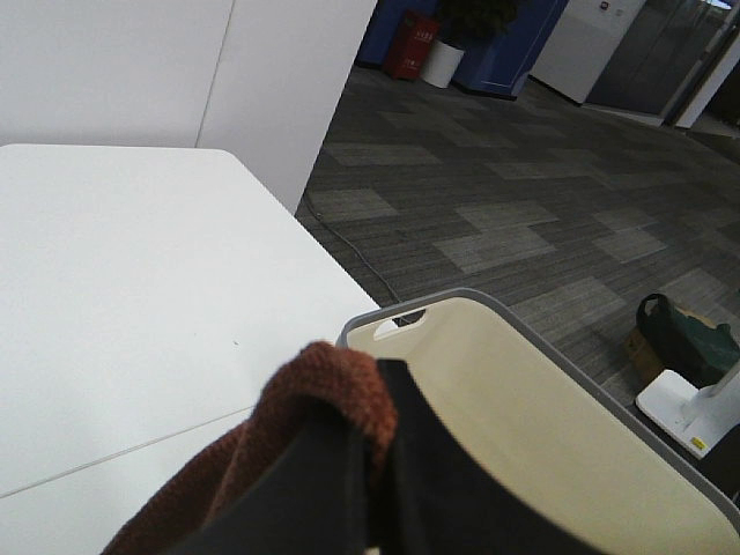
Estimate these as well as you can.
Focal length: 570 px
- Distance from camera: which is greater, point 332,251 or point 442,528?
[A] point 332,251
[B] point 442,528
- [A] point 332,251
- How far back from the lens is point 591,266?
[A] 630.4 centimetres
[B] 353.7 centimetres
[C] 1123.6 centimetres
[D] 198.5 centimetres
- [B] 353.7 centimetres
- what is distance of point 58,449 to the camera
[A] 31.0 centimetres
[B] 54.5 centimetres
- [B] 54.5 centimetres
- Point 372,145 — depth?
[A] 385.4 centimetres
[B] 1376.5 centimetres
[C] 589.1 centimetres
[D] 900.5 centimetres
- [A] 385.4 centimetres
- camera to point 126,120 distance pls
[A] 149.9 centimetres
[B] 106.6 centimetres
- [B] 106.6 centimetres
